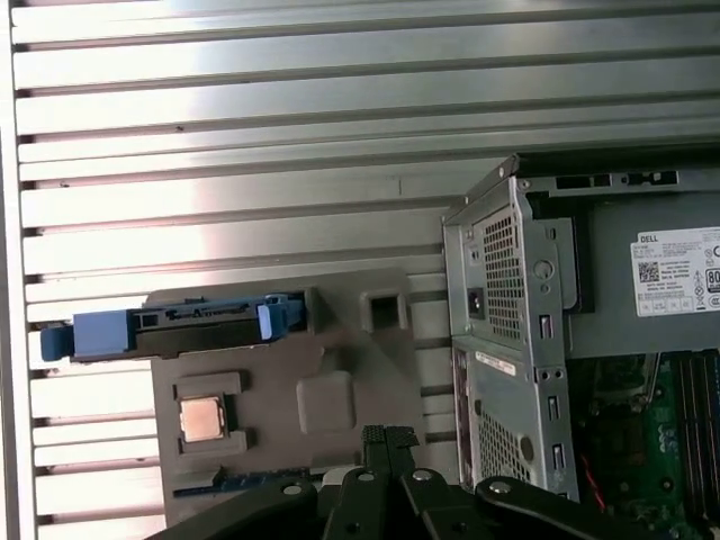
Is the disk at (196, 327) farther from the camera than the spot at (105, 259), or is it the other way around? the spot at (105, 259)
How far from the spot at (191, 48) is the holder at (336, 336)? 280 mm
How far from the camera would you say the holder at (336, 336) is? 370 mm
